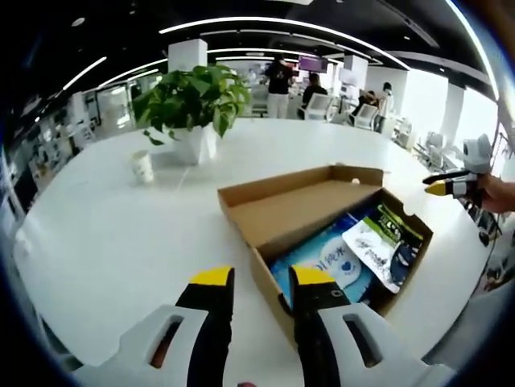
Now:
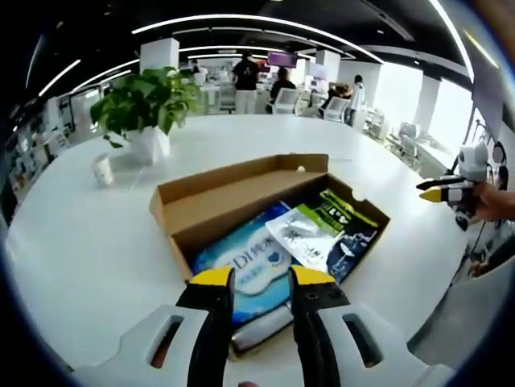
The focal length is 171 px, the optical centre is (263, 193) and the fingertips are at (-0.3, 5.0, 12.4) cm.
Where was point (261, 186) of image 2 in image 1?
[325, 197]
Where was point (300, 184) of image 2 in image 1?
[363, 197]
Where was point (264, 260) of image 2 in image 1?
[337, 268]
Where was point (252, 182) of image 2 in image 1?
[312, 192]
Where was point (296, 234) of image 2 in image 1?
[366, 245]
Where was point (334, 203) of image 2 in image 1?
[389, 216]
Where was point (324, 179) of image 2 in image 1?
[380, 193]
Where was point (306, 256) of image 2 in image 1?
[376, 265]
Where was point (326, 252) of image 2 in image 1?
[389, 262]
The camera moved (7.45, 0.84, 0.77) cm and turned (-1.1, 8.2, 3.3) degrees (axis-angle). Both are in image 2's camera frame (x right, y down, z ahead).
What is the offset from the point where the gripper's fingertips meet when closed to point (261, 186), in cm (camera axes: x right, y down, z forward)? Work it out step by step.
In image 1: (325, 197)
Lens distortion: too large to triangulate
Depth ≈ 30.1 cm
Right of the camera = (x - centre x) · depth / focal length = (261 - 263) · 30.1 / 171 = -0.4 cm
Down from the camera = (y - centre y) · depth / focal length = (186 - 193) · 30.1 / 171 = -1.2 cm
From the fingertips = (right, down, depth) - fingertips = (-0.4, -1.2, 30.1) - (-0.3, 5.0, 12.4) = (-0.1, -6.2, 17.7) cm
Would closing now pinch that exact spot? no
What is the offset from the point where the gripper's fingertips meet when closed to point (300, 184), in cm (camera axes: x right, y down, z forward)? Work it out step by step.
In image 1: (363, 197)
Lens distortion: too large to triangulate
Depth ≈ 27.8 cm
Right of the camera = (x - centre x) · depth / focal length = (300 - 263) · 27.8 / 171 = 6.0 cm
Down from the camera = (y - centre y) · depth / focal length = (184 - 193) · 27.8 / 171 = -1.5 cm
From the fingertips = (right, down, depth) - fingertips = (6.0, -1.5, 27.8) - (-0.3, 5.0, 12.4) = (6.3, -6.5, 15.4) cm
Would closing now pinch that exact spot? no
